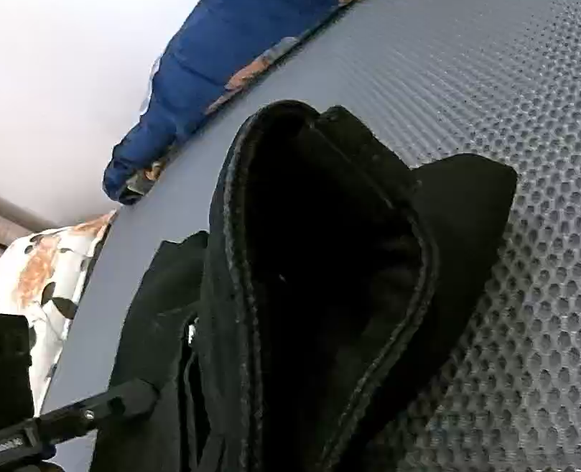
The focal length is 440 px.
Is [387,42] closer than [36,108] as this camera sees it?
Yes

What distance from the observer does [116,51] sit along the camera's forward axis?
61.6 centimetres

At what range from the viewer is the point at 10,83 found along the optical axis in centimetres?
71.2

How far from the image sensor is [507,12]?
198 millimetres

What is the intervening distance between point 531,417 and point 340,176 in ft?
0.259

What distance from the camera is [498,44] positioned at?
0.192 metres

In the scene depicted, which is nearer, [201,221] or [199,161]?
[201,221]

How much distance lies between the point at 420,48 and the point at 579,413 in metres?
0.225

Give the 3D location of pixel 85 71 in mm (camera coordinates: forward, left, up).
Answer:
(663, 338, 297)

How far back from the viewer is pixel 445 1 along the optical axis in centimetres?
25.5

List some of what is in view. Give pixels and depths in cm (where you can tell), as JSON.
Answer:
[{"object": "floral pillow", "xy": [44, 271], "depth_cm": 79.9}, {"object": "pants", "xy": [317, 314]}]

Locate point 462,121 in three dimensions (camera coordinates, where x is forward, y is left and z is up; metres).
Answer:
(0.184, -0.075, 0.054)

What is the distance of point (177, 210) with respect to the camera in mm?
480

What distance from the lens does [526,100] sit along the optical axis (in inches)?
6.26

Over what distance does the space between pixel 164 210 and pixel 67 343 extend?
35.8cm

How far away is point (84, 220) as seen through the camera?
1103 millimetres

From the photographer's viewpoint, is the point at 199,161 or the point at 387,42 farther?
the point at 199,161

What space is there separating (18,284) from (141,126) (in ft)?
1.639
